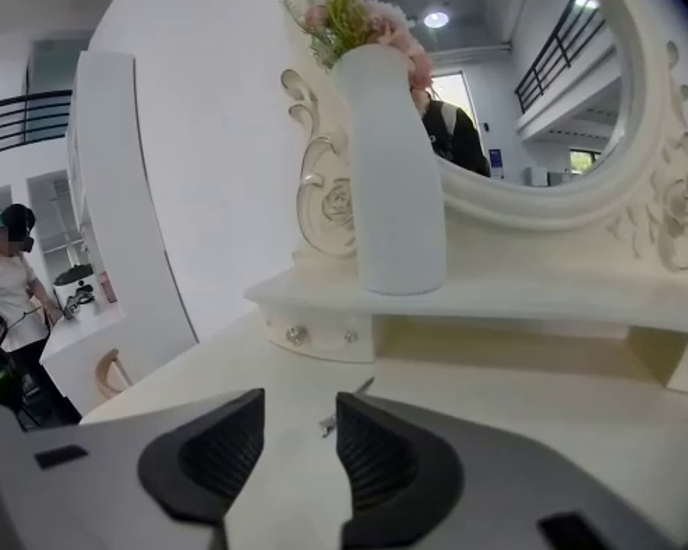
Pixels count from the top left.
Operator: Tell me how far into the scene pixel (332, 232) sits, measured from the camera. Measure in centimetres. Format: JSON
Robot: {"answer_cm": 31.7}
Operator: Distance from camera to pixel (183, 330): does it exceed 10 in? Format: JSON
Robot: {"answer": true}
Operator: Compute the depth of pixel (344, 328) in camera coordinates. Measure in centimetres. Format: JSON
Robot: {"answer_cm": 23.2}
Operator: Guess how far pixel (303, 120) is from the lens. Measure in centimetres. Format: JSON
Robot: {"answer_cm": 28.3}
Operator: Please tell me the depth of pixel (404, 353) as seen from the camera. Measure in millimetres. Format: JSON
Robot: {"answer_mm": 255}
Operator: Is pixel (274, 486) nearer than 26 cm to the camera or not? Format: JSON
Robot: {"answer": true}
